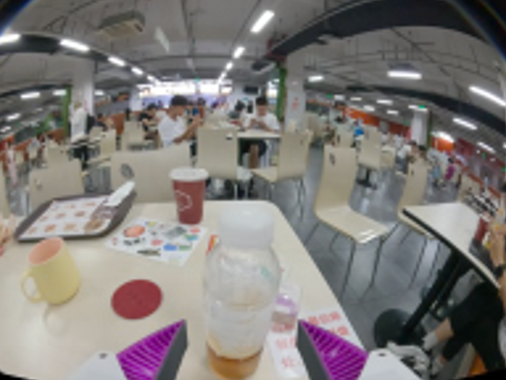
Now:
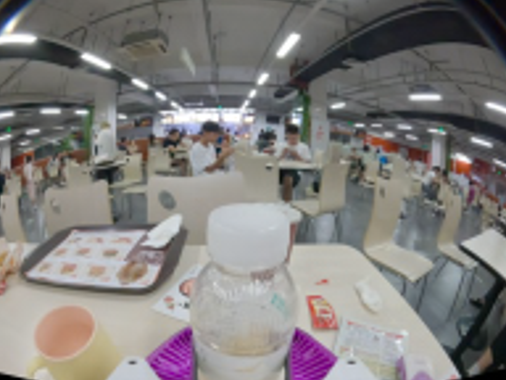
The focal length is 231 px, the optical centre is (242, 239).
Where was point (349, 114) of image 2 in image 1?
[328, 87]
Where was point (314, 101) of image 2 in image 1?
[291, 74]
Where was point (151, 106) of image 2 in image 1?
[128, 81]
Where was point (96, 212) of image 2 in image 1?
[71, 185]
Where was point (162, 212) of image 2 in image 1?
[122, 181]
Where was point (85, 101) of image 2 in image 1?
[63, 81]
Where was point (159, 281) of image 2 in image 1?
[109, 228]
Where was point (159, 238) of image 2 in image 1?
[115, 200]
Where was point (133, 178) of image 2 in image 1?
[108, 152]
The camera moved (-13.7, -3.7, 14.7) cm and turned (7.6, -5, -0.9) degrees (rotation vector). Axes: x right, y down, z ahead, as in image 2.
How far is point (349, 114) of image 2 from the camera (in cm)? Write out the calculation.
Match in image 1: (328, 87)
Lens distortion: too large to triangulate
Estimated depth ≈ 638.5 cm
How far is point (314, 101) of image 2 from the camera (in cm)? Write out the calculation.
Match in image 1: (291, 74)
Lens distortion: too large to triangulate
Estimated depth ≈ 574.1 cm
